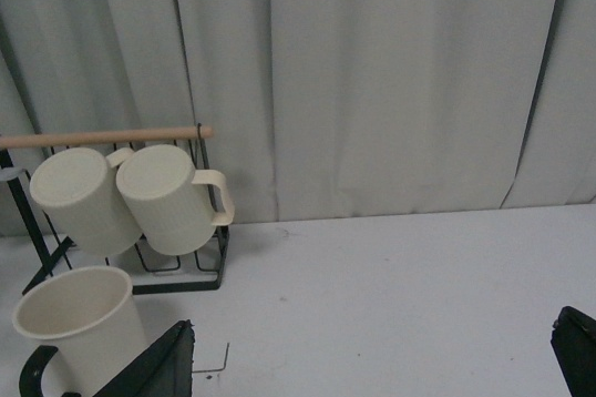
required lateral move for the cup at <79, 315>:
left
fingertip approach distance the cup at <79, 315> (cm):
24.9
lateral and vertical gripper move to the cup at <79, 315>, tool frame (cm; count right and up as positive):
(-24.4, -22.3)
